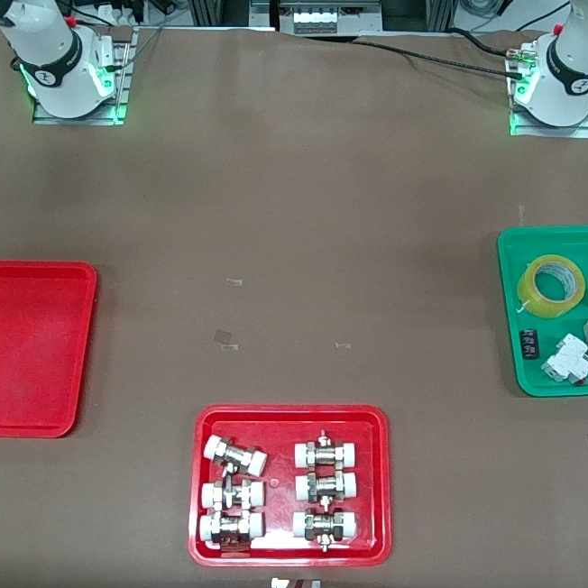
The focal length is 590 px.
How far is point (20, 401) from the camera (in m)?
1.070
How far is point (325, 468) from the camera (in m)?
1.022
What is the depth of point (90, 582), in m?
0.975
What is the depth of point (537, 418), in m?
1.061
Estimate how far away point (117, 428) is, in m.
1.055
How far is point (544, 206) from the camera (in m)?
1.196
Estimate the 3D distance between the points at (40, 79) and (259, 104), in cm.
44.1
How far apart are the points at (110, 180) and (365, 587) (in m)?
0.925
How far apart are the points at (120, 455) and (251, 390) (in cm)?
25.6
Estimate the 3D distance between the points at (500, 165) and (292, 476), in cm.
76.6
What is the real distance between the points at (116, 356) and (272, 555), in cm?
45.9
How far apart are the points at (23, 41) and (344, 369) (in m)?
0.849
